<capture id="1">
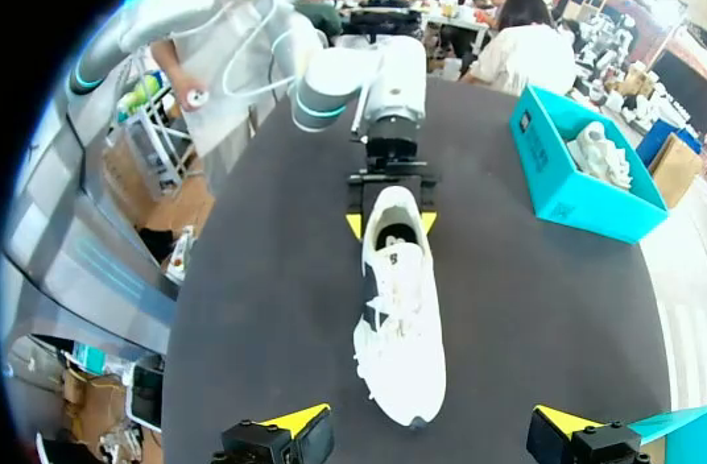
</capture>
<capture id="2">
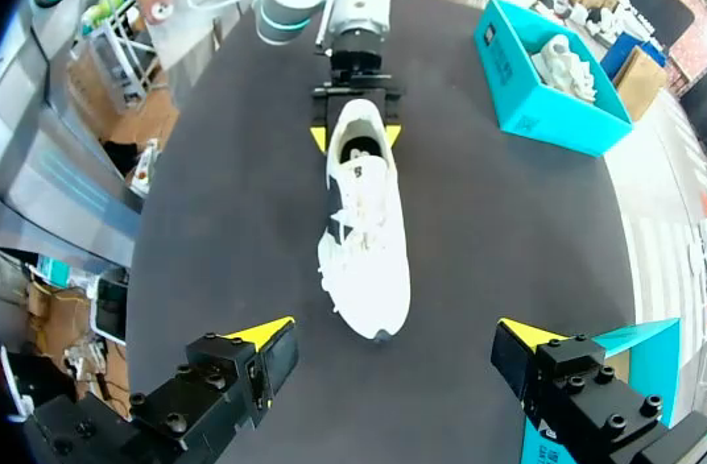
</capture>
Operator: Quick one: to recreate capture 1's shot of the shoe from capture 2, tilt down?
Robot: no
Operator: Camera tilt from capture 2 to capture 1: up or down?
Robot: up
